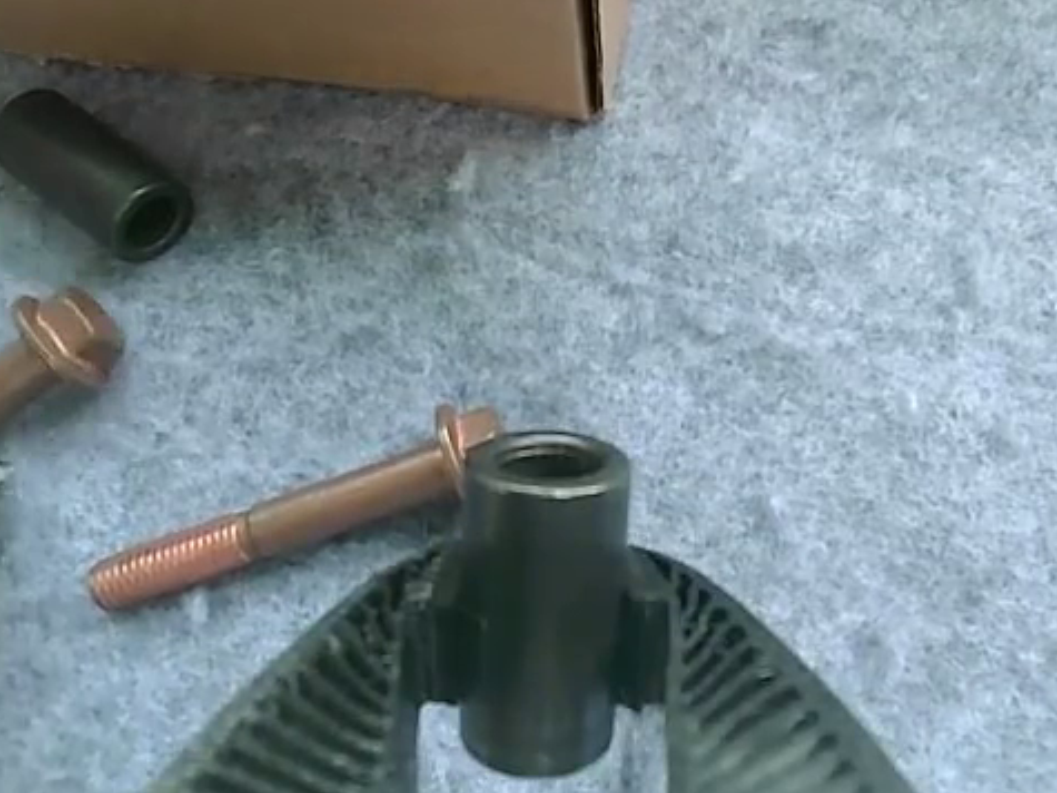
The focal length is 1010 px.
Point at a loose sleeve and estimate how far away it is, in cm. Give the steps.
Position in the image: (90, 172)
Endpoints: (61, 213), (121, 133)
Span in the image = √((121 - 61)² + (213 - 133)²) = 100 px
Actual span ≈ 1.8 cm
Distance from the camera = focal length × actual span / span in the image = 1010 × 1.8 / 100 = 18.2 cm
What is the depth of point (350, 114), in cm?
20.3
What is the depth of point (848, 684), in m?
0.17
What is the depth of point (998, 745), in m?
0.17
